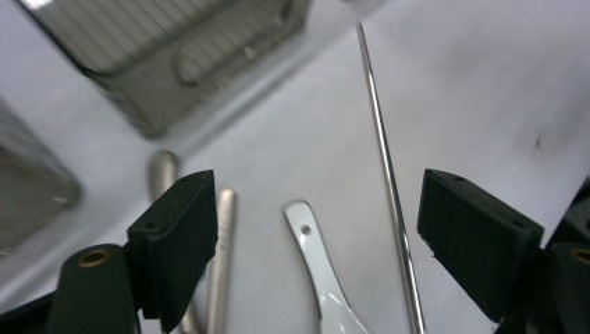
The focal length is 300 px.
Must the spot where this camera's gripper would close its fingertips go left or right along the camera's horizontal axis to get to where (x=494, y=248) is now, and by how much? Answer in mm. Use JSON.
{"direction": "right", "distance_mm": 37}

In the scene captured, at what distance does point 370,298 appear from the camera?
0.612 ft

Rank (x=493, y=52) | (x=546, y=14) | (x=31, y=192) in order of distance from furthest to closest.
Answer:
(x=546, y=14) > (x=493, y=52) > (x=31, y=192)

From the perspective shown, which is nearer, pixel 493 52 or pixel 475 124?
pixel 475 124

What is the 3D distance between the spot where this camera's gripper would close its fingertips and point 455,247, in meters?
0.048

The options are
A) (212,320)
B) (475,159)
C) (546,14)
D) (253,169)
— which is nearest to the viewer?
(212,320)

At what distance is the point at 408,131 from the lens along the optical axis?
22.4 cm

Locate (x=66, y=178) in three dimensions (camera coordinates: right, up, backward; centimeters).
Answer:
(-12.7, -0.7, -16.7)

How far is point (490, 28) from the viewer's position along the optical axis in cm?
26.7

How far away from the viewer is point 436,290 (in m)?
0.194

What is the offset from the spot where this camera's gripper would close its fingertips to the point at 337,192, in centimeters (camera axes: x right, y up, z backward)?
(1.9, -1.1, -9.0)

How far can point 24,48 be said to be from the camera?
0.644 ft

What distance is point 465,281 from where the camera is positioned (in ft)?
0.267

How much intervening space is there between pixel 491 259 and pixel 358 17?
0.228 m

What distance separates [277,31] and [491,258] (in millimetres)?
181

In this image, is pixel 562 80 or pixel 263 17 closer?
pixel 263 17

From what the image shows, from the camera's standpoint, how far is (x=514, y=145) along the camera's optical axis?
0.236 metres

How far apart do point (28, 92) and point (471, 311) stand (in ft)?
1.036

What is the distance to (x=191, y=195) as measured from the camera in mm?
83

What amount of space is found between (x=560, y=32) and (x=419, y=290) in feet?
0.912

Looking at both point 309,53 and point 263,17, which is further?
point 309,53

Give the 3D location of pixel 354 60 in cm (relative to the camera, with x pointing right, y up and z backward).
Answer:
(4.7, 8.3, -23.4)

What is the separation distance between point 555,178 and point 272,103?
0.228 metres

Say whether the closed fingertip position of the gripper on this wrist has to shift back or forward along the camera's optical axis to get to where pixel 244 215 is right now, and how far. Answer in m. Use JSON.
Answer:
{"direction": "forward", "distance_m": 0.076}

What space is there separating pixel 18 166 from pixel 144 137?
0.232ft

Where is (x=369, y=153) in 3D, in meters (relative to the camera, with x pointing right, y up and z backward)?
(0.054, 0.009, -0.214)

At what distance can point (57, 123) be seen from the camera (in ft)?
0.610
